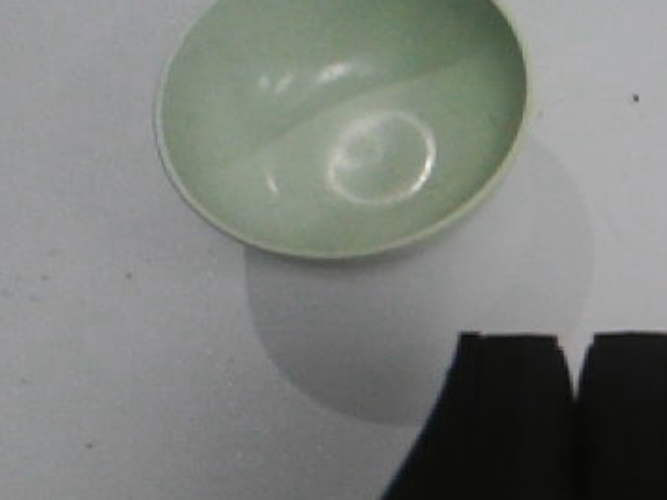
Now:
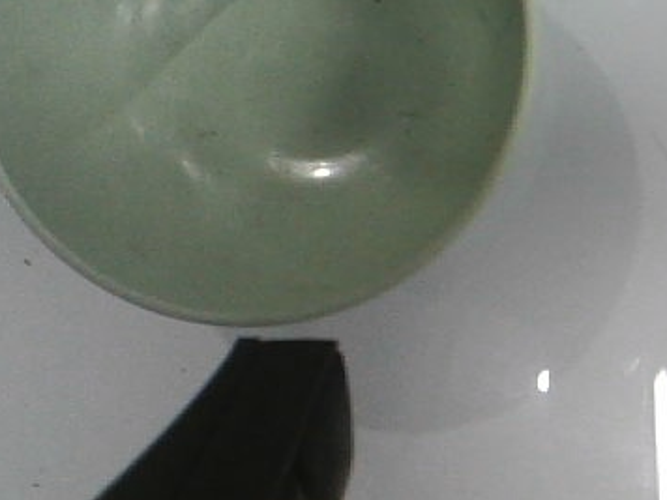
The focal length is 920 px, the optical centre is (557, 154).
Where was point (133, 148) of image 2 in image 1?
[240, 189]
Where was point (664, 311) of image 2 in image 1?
hidden
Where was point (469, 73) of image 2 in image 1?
[479, 158]
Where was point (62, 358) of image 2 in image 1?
[149, 341]
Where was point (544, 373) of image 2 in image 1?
hidden
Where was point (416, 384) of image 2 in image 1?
[416, 377]
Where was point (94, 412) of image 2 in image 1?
[164, 383]
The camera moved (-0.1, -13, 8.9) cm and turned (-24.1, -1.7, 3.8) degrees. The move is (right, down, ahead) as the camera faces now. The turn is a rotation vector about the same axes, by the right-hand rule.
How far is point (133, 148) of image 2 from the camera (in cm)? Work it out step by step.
Same point in image 1: (240, 189)
Lens distortion: small
Without the rotation = (240, 189) rotated by (24.1, 1.7, -3.8) degrees = (239, -192)
Parallax in y = -192 - 148 = -340 px
Pixels from centre = -192 - 154 = -346 px
Depth = (focal length * move down - pixels from centre * move ahead) / parallax = (920 * (-13) - (-346) * 8.9) / (-340) = (-11960 - (-3079.4)) / (-340) = -8880.6 / (-340) = 26.1 cm
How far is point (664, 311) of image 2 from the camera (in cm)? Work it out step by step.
Same point in image 1: hidden, so can't triangulate
Depth by eye ≈ 27.0 cm
